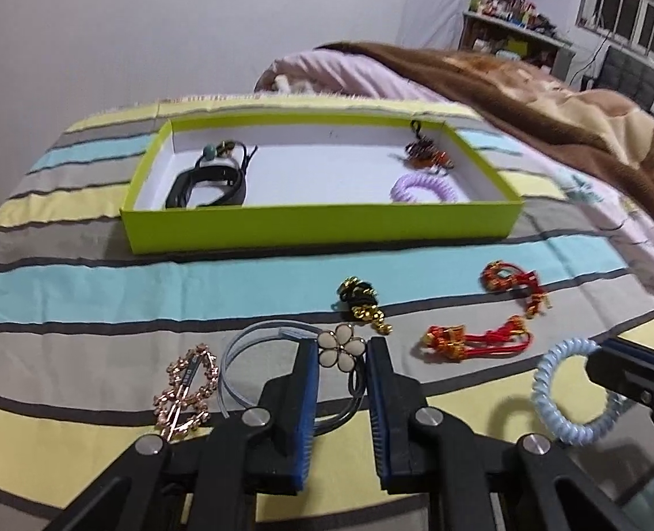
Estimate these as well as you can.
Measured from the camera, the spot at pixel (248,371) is 0.160 metres away.
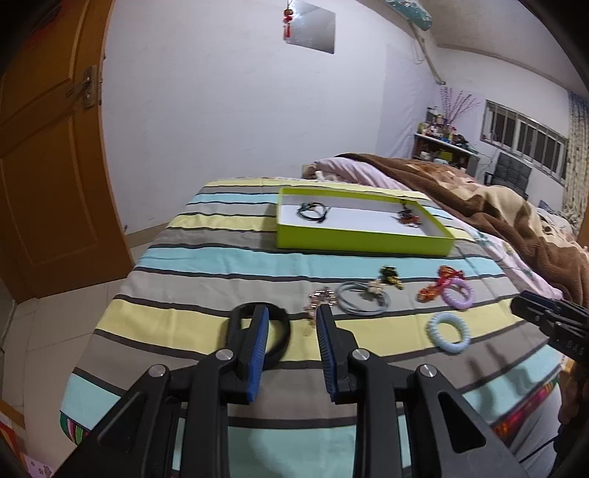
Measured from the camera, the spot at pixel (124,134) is 0.821 metres away.
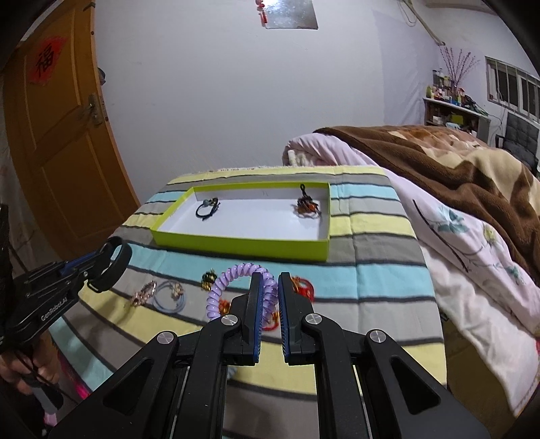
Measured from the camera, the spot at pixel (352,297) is 0.200 metres away.
